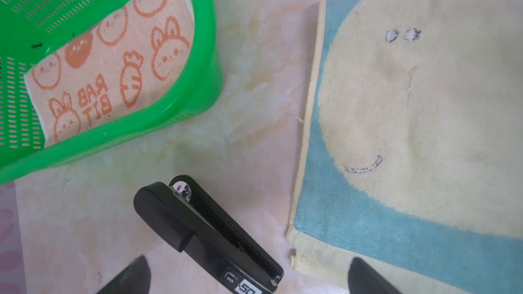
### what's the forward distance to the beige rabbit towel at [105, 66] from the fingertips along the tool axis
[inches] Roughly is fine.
8

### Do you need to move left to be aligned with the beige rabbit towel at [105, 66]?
Yep

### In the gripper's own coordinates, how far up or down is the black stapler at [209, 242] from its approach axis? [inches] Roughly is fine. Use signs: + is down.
2

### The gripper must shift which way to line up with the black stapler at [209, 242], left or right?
left

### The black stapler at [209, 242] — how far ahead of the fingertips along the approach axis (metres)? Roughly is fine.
0.06

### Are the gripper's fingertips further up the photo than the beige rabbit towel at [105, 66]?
Nope

